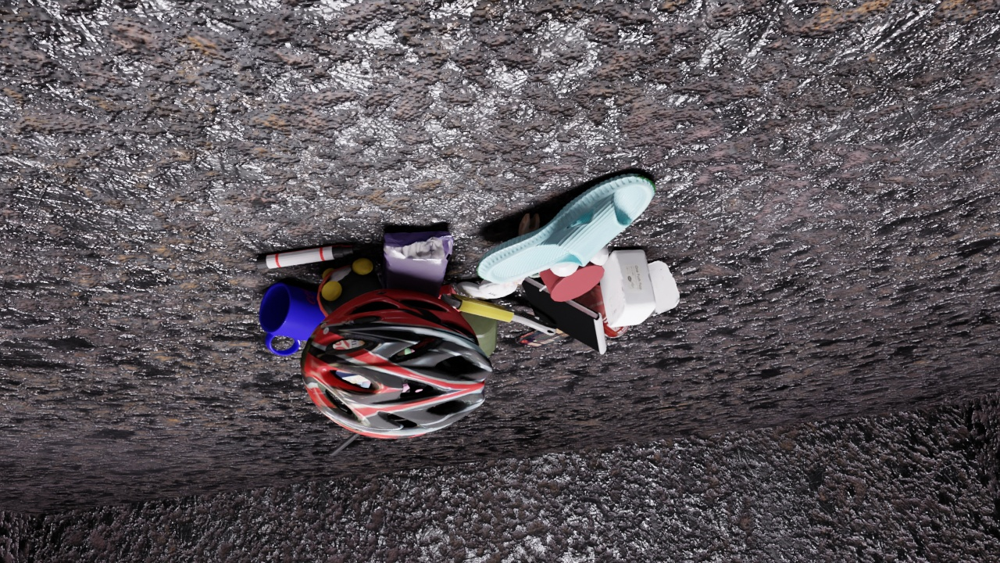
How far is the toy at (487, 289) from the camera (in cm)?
117.1
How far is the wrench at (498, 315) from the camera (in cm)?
123.4
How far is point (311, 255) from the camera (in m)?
1.003
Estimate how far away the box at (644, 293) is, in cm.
116.2
